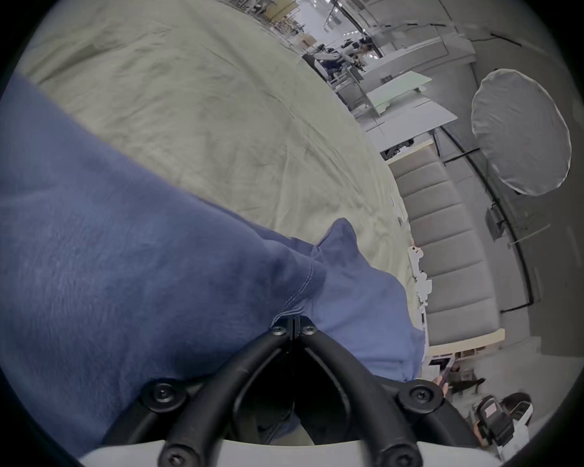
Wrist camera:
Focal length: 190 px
How far from the camera would you say pixel (411, 127) is in cm? Digits only. Answer: 218.0
How far from the camera would you say pixel (426, 143) is in cm? Digits only. Answer: 91.3
How far from the camera would you say pixel (190, 88) is in cm? Digits only. Answer: 9.8
How far from the camera would you say pixel (214, 105) is in cm? Digits only. Answer: 11.7
How far from the camera would you say pixel (421, 222) is in cm? Digits only. Answer: 79.8
